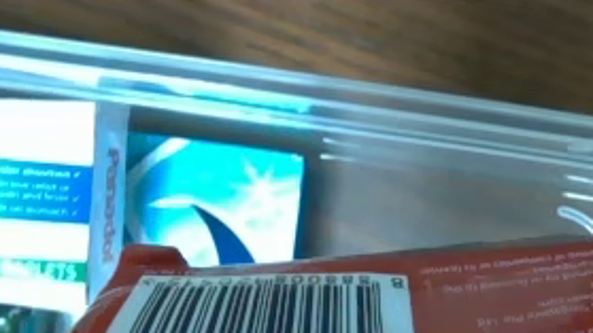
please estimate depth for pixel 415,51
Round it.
I'd estimate 0.23 meters.
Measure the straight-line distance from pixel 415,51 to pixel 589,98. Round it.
That's roughly 0.06 meters.
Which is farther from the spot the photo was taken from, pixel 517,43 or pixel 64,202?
It would be pixel 517,43.
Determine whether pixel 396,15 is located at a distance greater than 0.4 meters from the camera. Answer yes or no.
no
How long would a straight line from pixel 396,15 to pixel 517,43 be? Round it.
About 0.04 meters.
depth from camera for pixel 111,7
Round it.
About 0.24 meters.
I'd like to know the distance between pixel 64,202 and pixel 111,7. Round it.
Looks like 0.09 meters.
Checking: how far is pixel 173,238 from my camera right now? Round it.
0.20 meters from the camera.
